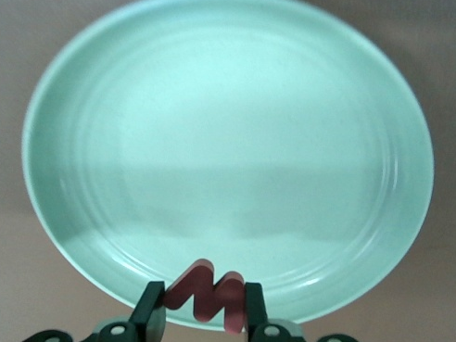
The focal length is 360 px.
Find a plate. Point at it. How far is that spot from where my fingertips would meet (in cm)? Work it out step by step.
Where the fingertips would meet: pixel (203, 313), depth: about 16.4 cm
Plate: pixel (224, 126), depth: about 18.3 cm
Forward = object depth - fingertip depth = 18.3 - 16.4 = 1.9 cm
Right of the fingertips: about 1.0 cm
Down from the fingertips: about -8.8 cm
Total distance = sqrt(forward^2 + right^2 + down^2) = sqrt(1.9^2 + 1.0^2 + (-8.8)^2) = 9.1 cm
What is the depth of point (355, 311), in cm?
25.9
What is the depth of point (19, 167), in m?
0.211
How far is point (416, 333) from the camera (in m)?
0.268
